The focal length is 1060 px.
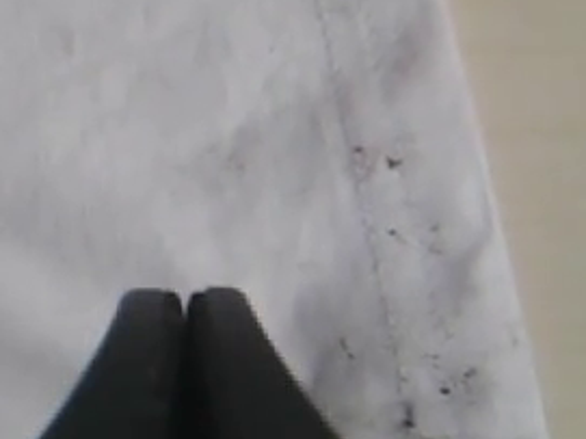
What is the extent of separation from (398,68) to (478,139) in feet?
0.055

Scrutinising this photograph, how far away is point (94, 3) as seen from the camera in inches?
6.89

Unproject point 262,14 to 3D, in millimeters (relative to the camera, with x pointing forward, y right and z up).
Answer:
(175, -5, 34)

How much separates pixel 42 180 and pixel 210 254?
0.030m

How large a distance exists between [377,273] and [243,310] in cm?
6.4

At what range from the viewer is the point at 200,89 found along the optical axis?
0.174 metres

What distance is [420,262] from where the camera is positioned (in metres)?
0.173

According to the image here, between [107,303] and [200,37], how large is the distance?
4.6 cm

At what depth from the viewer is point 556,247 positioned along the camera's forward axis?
17.4 centimetres

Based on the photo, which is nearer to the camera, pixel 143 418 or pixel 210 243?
pixel 143 418

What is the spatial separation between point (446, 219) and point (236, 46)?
0.043m

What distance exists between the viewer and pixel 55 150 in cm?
17.4

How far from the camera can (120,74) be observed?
174mm

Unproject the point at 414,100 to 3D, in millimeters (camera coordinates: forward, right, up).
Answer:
(174, 19, 19)

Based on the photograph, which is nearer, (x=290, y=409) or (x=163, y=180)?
(x=290, y=409)

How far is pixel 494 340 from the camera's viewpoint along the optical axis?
0.565ft

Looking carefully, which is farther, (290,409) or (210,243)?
(210,243)

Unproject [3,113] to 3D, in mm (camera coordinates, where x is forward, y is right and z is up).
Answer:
(174, -48, 17)

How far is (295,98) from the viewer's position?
6.86 inches

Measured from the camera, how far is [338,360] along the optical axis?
173mm
